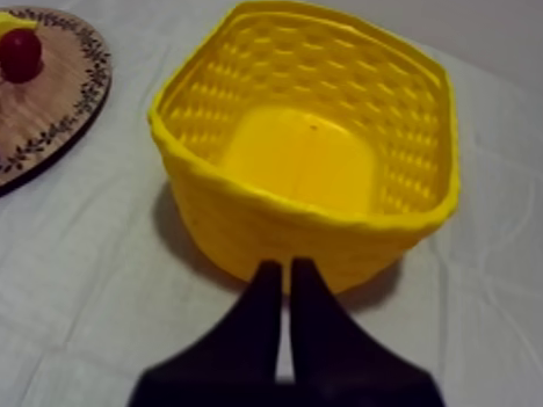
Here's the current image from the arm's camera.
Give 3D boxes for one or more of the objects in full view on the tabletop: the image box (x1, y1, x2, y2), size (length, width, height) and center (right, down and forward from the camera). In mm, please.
- yellow plastic basket: [149, 0, 459, 292]; [220, 182, 106]; [26, -44, 321] mm

